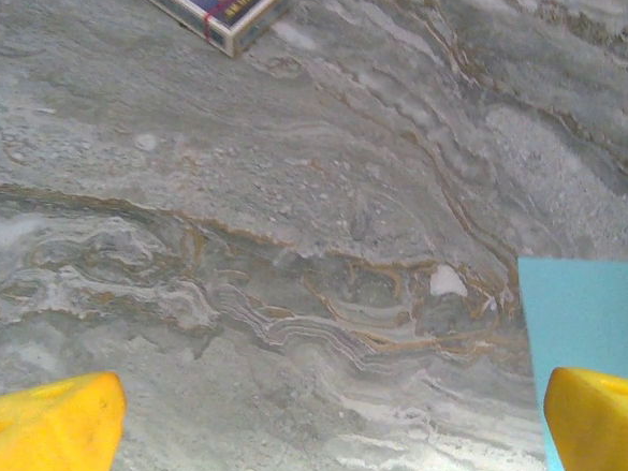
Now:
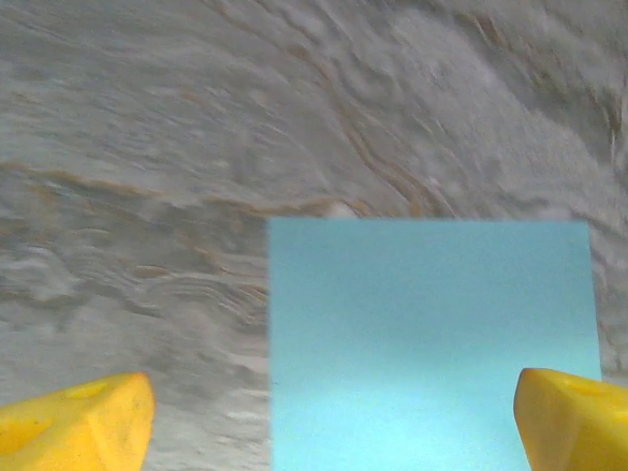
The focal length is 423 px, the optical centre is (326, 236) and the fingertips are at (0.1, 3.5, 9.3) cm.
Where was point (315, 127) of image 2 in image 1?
[422, 197]
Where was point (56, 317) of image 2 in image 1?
[194, 344]
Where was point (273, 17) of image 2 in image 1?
[387, 109]
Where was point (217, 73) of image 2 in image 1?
[342, 150]
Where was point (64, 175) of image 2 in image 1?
[214, 223]
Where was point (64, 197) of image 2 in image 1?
[212, 241]
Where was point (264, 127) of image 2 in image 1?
[379, 195]
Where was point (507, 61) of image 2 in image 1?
[590, 151]
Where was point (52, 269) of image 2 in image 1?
[196, 302]
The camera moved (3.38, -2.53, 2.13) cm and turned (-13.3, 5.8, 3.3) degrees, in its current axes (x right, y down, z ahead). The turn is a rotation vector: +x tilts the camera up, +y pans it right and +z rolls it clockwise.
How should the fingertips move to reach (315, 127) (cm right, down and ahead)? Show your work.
In image 1: (422, 197)
Lens distortion: small
Without the rotation = (422, 197) rotated by (13.3, -5.8, -3.3) degrees = (376, 91)
Disparity in x = 376 - 315 = 61 px
Pixels from centre = 376 - 326 = 50 px
Depth = (focal length * move right - pixels from centre * move ahead) / disparity = (423 * 3.38 - 50 * 2.13) / 61 = (1429.74 - 106.5) / 61 = 1323.24 / 61 = 21.7 cm
Right of the camera = (x - centre x) * depth / focal length = (315 - 326) * 21.7 / 423 = -0.6 cm
Down from the camera = (y - centre y) * depth / focal length = (127 - 236) * 21.7 / 423 = -5.6 cm
From the fingertips = (right, down, depth) - fingertips = (-0.6, -5.6, 21.7) - (0.1, 3.5, 9.3) = (-0.7, -9.1, 12.4) cm
Is that point where the fingertips would close? no
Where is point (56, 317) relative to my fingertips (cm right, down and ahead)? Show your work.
In image 1: (194, 344)
Lens distortion: small
Without the rotation = (194, 344) rotated by (13.3, -5.8, -3.3) degrees = (154, 254)
Disparity in x = 154 - 56 = 98 px
Pixels from centre = 154 - 326 = -172 px
Depth = (focal length * move right - pixels from centre * move ahead) / disparity = (423 * 3.38 - (-172) * 2.13) / 98 = (1429.74 - (-366.36)) / 98 = 1796.1 / 98 = 18.3 cm
Right of the camera ~ -11.8 cm
Down from the camera ~ 3.5 cm
From the fingertips = (right, down, depth) - fingertips = (-11.8, 3.5, 18.3) - (0.1, 3.5, 9.3) = (-11.9, 0.0, 9.0) cm
Is that point where the fingertips would close? no
